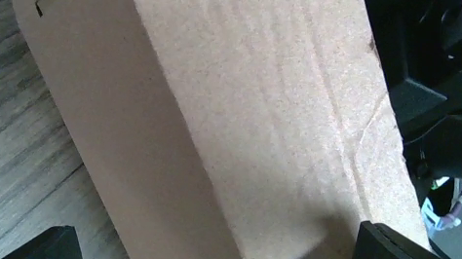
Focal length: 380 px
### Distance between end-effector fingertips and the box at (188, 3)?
5.9 centimeters

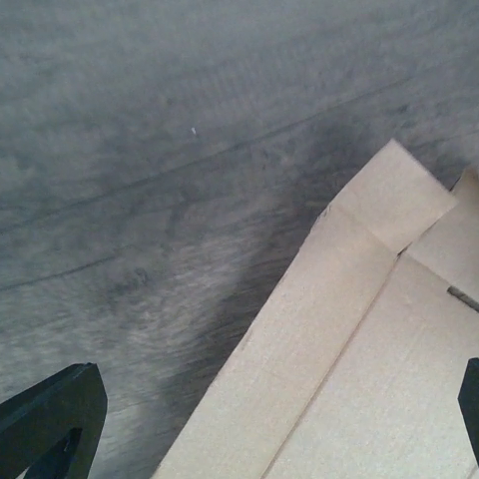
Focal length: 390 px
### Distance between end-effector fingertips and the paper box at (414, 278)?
13.1 centimeters

